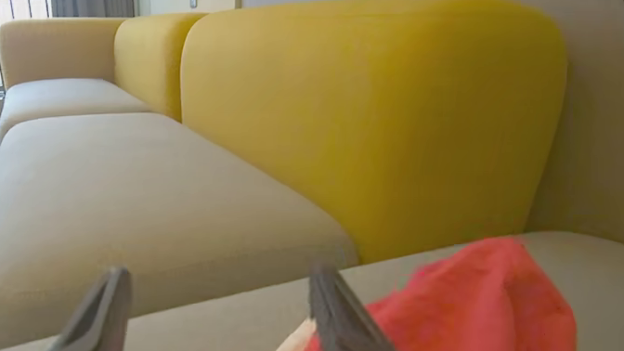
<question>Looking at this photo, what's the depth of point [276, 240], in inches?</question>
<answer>Approximately 27.5 inches.</answer>
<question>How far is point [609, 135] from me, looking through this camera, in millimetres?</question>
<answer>Approximately 756 millimetres.</answer>
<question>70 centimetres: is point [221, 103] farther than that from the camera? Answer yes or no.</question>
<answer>Yes.</answer>
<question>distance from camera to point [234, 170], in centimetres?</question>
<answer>Approximately 88.4 centimetres.</answer>
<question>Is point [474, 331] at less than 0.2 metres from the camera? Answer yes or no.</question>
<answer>No.</answer>
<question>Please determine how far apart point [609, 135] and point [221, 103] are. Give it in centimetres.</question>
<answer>Approximately 79.3 centimetres.</answer>
